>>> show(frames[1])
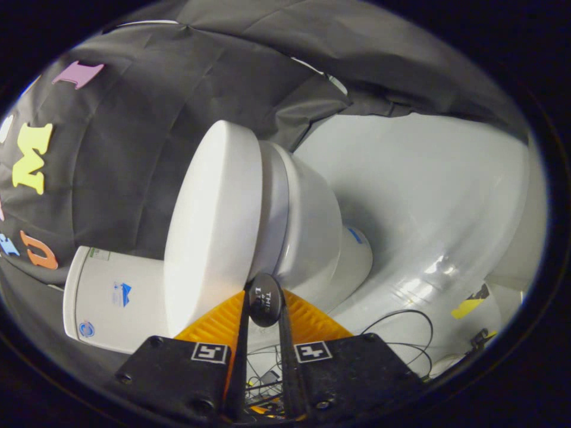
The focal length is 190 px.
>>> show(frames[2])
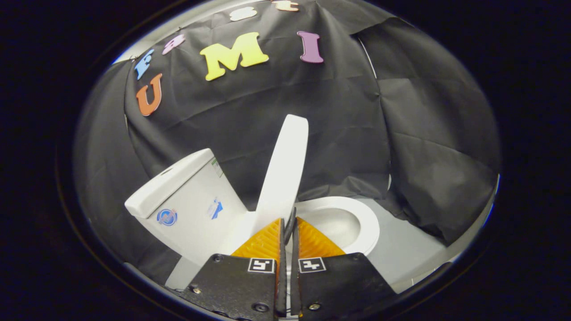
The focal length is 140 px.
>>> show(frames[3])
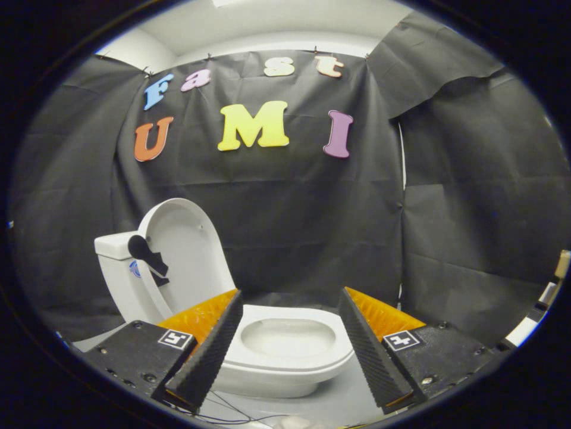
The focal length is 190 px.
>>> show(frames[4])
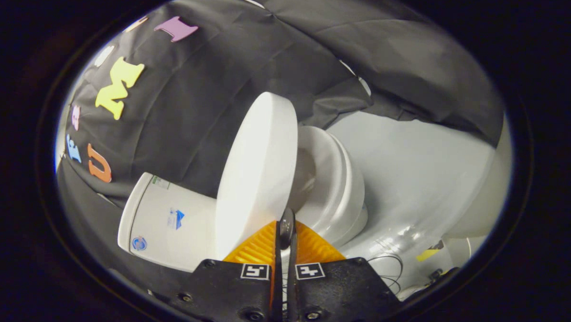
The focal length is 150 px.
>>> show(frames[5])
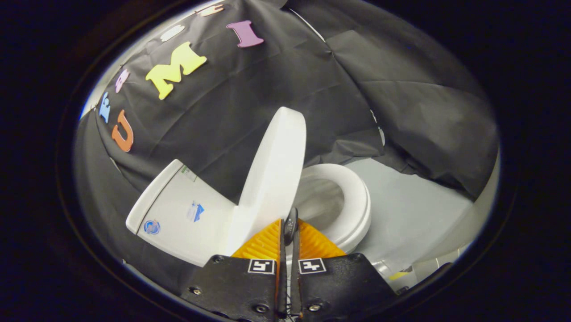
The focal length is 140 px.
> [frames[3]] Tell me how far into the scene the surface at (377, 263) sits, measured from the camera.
98.5 centimetres
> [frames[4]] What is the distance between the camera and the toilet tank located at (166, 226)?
31.0 centimetres
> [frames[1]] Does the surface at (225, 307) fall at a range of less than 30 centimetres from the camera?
yep
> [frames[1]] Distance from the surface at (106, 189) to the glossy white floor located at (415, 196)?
121.5 centimetres
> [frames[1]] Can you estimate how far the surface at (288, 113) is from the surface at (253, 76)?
29.5 centimetres
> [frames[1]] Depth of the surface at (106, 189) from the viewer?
58.8 centimetres
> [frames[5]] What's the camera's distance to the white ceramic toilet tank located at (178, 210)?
30.9 centimetres
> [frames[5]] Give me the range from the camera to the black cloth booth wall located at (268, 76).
69.2 centimetres
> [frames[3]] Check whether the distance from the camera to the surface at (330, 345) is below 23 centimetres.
nope
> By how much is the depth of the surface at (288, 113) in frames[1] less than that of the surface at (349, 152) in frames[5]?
19.9 centimetres
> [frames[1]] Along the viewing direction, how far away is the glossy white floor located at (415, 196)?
46.0 centimetres
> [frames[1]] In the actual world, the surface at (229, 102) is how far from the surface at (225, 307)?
89.8 centimetres
